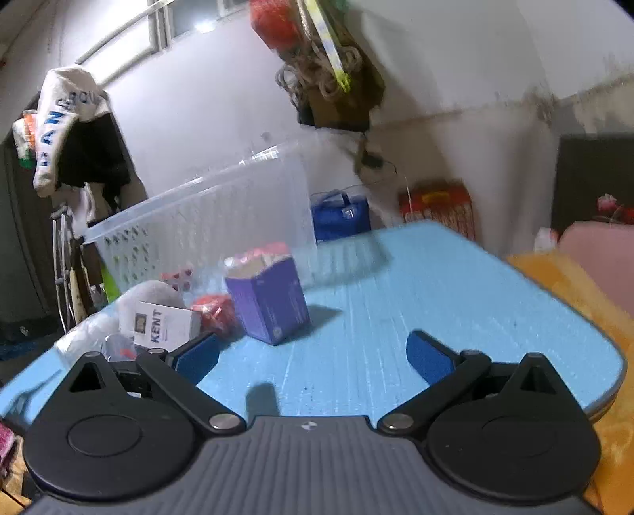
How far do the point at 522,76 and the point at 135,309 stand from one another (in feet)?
4.49

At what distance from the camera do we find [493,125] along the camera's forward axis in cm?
86.4

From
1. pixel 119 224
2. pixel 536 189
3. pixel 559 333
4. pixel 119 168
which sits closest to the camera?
pixel 559 333

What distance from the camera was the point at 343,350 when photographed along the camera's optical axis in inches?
6.78

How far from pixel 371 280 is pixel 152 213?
0.708ft

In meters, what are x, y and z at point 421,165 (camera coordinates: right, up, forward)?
(0.388, 0.357, 0.970)

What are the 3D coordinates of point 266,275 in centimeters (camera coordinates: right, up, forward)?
(-3.1, -0.7, 19.1)

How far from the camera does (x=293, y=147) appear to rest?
1.02 metres

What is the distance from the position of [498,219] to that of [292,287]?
107.5 cm

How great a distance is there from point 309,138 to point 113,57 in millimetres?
1193

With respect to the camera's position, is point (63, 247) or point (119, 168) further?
point (63, 247)

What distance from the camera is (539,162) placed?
2.826 ft

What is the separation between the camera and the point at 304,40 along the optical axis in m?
0.69

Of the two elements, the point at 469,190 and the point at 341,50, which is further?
the point at 469,190

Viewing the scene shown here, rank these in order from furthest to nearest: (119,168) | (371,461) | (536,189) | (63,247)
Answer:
1. (63,247)
2. (119,168)
3. (536,189)
4. (371,461)

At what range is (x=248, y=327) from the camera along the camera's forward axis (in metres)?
0.21

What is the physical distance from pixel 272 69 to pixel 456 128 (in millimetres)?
719

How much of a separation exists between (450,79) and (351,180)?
56.1 cm

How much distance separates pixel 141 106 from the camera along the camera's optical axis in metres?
1.04

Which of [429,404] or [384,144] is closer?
[429,404]

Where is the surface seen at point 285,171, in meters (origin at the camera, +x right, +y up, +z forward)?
(-0.024, 0.082, 0.250)

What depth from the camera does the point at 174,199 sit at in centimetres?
24.3

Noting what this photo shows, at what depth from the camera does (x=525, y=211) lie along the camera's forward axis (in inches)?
36.87
